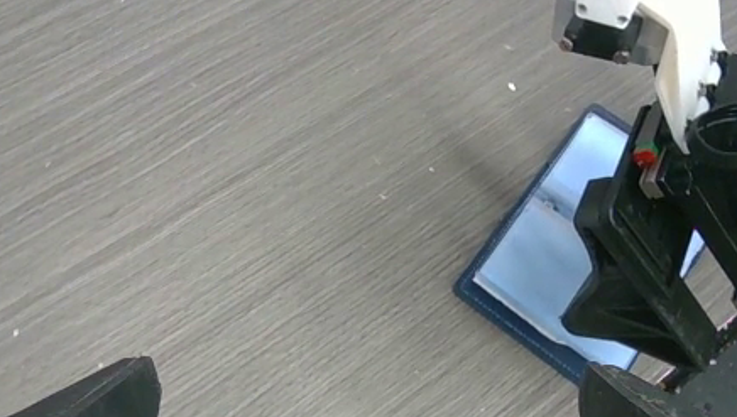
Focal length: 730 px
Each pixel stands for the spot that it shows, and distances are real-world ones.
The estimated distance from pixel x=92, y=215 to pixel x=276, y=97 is 12 centimeters.
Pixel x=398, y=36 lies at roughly 46 centimeters from the camera.
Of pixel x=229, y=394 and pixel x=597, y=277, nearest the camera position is pixel x=597, y=277.
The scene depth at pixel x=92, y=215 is 39 centimeters.
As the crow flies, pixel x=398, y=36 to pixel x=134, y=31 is 16 centimeters.
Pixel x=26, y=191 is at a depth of 39 centimeters.
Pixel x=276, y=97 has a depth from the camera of 44 centimeters.
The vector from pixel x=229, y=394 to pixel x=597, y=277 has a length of 19 centimeters.
